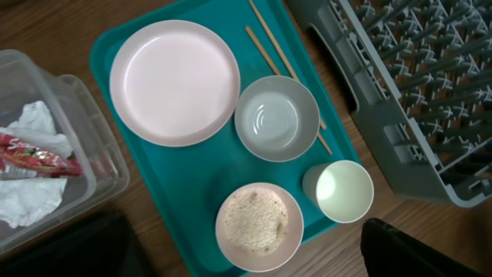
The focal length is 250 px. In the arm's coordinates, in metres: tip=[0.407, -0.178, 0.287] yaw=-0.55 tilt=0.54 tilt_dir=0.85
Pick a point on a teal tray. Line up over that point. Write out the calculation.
Teal tray: at (192, 174)
Where the gripper would land: (226, 174)
Offset right in the image ~ -0.052 m
Offset up in the image ~ 0.000 m
Image right, in the arm's axes = (cos(yaw), sin(yaw)) = (cos(-0.55), sin(-0.55)) = (0.853, -0.523)
Image up, in the arm's axes = (-sin(yaw), cos(yaw)) = (0.523, 0.853)
Move = offset right * image right + offset up * image up = -0.052 * (0.853, -0.523) + 0.000 * (0.523, 0.853) = (-0.044, 0.027) m
Target = tip + move = (0.407, -0.178) + (-0.044, 0.027) = (0.363, -0.151) m
Length of the move = sqrt((-0.044)**2 + 0.027**2) = 0.052 m
Already lined up (within 0.02 m)? 0.052 >= 0.02, so no
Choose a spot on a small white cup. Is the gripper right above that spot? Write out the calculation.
Small white cup: at (337, 181)
Where the gripper would land: (226, 174)
Offset right in the image ~ 0.157 m
Offset up in the image ~ -0.008 m
Image right, in the arm's axes = (cos(yaw), sin(yaw)) = (cos(-0.55), sin(-0.55)) = (0.853, -0.523)
Image up, in the arm's axes = (-sin(yaw), cos(yaw)) = (0.523, 0.853)
Move = offset right * image right + offset up * image up = 0.157 * (0.853, -0.523) + (-0.008) * (0.523, 0.853) = (0.130, -0.089) m
Target = tip + move = (0.407, -0.178) + (0.130, -0.089) = (0.537, -0.267) m
Length of the move = sqrt(0.130**2 + (-0.089)**2) = 0.158 m
Lined up (within 0.02 m)? 0.158 >= 0.02, so no
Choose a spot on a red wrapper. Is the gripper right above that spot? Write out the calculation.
Red wrapper: at (21, 154)
Where the gripper would land: (226, 174)
Offset right in the image ~ -0.255 m
Offset up in the image ~ 0.028 m
Image right, in the arm's axes = (cos(yaw), sin(yaw)) = (cos(-0.55), sin(-0.55)) = (0.853, -0.523)
Image up, in the arm's axes = (-sin(yaw), cos(yaw)) = (0.523, 0.853)
Move = offset right * image right + offset up * image up = -0.255 * (0.853, -0.523) + 0.028 * (0.523, 0.853) = (-0.203, 0.157) m
Target = tip + move = (0.407, -0.178) + (-0.203, 0.157) = (0.204, -0.021) m
Length of the move = sqrt((-0.203)**2 + 0.157**2) = 0.257 m
Lined up (within 0.02 m)? 0.257 >= 0.02, so no
